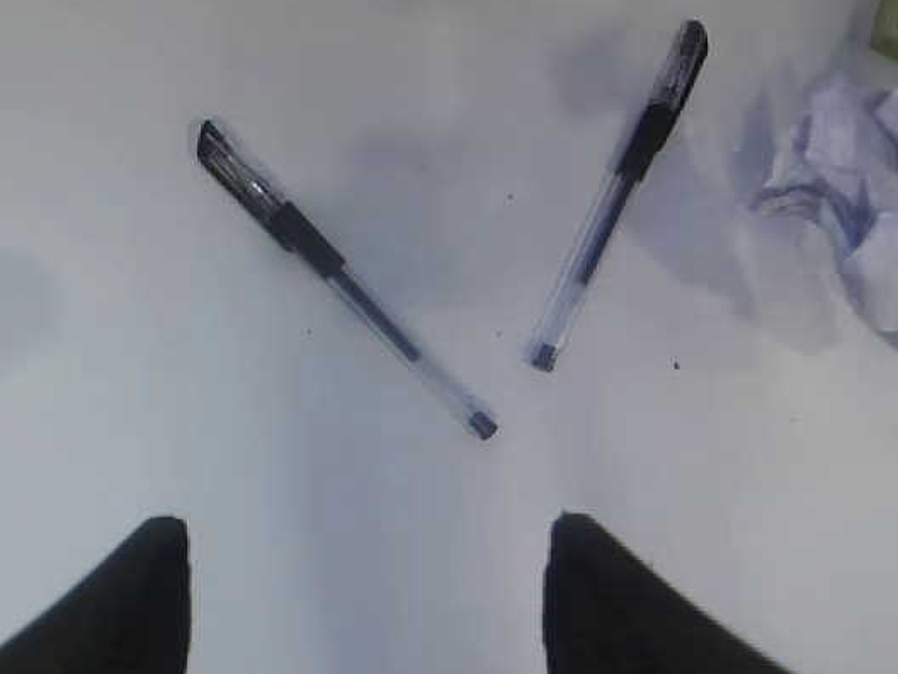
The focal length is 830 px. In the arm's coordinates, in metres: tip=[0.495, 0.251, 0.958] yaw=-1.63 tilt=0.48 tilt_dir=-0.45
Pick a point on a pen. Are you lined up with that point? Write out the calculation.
Pen: pixel (230, 162)
Spot straight below the gripper: (264, 478)
Gap right in the picture ≈ -0.015 m
Gap up in the picture ≈ 0.111 m
Picture right, in the arm's axes = (cos(yaw), sin(yaw)) = (cos(-1.63), sin(-1.63)) = (-0.059, -0.998)
Picture up, in the arm's axes = (-sin(yaw), cos(yaw)) = (0.998, -0.059)
Move = gap right · picture right + gap up · picture up = -0.015 · (-0.059, -0.998) + 0.111 · (0.998, -0.059) = (0.112, 0.008) m
Target = tip + move = (0.495, 0.251) + (0.112, 0.008) = (0.607, 0.259) m
Distance to move = √(0.112² + 0.008²) = 0.112 m
Lined up (within 0.02 m)? 0.112 ≥ 0.02, so no
